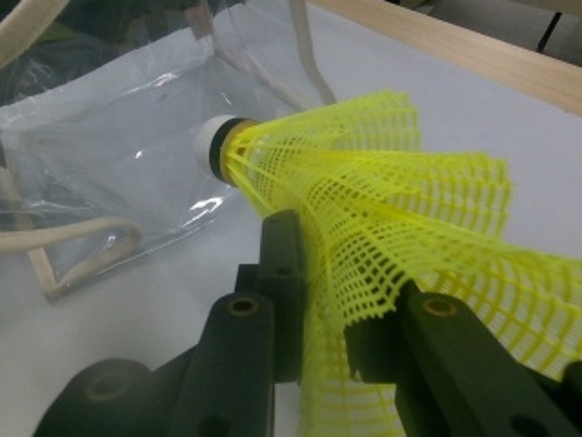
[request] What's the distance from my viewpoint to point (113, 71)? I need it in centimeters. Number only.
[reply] 43.1
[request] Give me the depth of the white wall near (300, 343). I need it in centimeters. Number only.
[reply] no white wall in view
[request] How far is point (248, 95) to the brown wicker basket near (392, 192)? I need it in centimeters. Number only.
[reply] not in frame
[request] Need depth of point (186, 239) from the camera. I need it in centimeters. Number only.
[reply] 27.1
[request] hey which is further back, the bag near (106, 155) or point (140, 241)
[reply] bag near (106, 155)
